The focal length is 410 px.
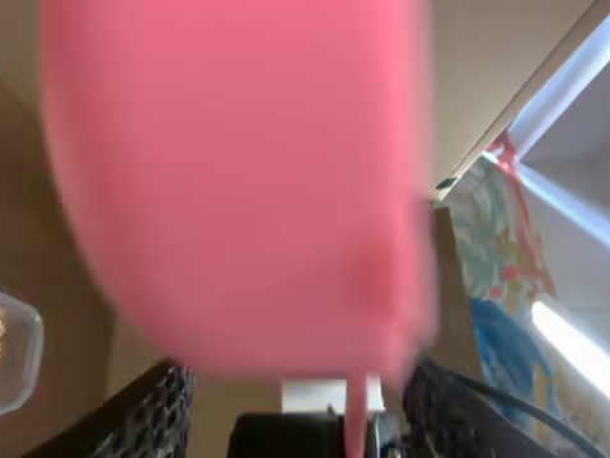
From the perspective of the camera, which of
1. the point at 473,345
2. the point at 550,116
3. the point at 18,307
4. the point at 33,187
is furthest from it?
the point at 550,116

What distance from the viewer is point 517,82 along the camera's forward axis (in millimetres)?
631

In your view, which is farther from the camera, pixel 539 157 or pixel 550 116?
pixel 539 157

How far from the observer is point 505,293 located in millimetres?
2538

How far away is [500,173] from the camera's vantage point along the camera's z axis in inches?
115.60

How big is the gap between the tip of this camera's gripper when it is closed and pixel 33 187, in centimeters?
67.7

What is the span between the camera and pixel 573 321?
224.0 cm

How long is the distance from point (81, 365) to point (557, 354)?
2.517 m

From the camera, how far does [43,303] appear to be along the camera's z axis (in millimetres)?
640

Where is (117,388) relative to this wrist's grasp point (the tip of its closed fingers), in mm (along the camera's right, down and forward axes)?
(-384, 293, 747)

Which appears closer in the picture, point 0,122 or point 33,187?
point 0,122

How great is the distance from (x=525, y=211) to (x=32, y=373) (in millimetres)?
2968

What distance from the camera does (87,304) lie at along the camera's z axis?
78.4cm

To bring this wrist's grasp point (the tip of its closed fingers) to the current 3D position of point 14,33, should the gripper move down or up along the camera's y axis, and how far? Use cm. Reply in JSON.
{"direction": "up", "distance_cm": 25.9}

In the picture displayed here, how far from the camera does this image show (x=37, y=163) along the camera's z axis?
0.634 m

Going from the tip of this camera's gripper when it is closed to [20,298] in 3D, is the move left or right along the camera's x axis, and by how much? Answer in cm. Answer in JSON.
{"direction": "left", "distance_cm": 40.3}

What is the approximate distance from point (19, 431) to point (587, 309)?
2797mm

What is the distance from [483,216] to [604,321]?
2.980ft

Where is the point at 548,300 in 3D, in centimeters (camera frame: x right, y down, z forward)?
(145.5, 42.9, 243.6)

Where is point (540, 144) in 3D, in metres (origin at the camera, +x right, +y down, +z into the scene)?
(1.781, -0.638, 3.082)

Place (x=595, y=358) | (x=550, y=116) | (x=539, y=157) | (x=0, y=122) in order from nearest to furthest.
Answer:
(x=0, y=122) → (x=595, y=358) → (x=550, y=116) → (x=539, y=157)

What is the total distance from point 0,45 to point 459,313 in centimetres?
90.3

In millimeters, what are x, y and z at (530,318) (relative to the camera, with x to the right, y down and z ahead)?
(1368, 543, 2473)

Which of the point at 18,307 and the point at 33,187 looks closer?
the point at 18,307

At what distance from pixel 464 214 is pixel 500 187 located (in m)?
0.365

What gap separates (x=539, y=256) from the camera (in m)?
2.650

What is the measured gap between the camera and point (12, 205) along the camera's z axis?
57.1 centimetres
